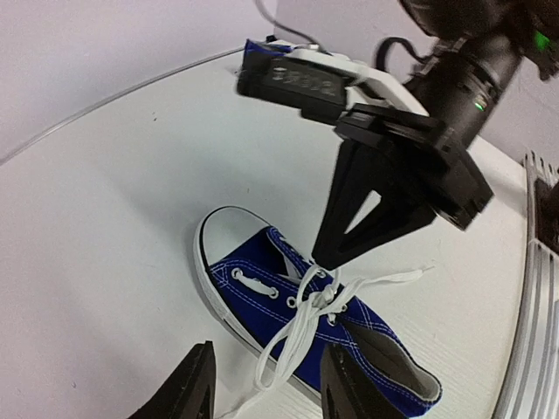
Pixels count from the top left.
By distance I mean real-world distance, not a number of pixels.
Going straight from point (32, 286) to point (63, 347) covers 8.0 cm.
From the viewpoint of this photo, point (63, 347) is 20.1 cm away.
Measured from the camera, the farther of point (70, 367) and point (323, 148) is point (323, 148).
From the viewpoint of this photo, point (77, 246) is 27.1 cm away.
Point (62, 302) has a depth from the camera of 22.9 cm.
